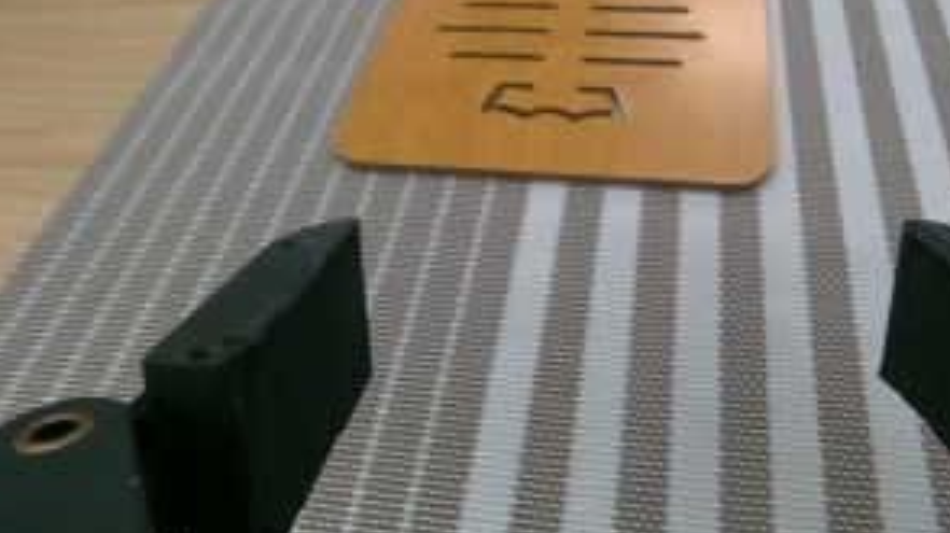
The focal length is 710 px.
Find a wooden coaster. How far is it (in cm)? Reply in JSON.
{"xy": [570, 62], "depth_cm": 24.3}
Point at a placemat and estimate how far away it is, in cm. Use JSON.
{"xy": [631, 434], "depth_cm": 16.4}
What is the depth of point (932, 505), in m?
0.150
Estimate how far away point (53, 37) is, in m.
0.285
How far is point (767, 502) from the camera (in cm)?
15.3
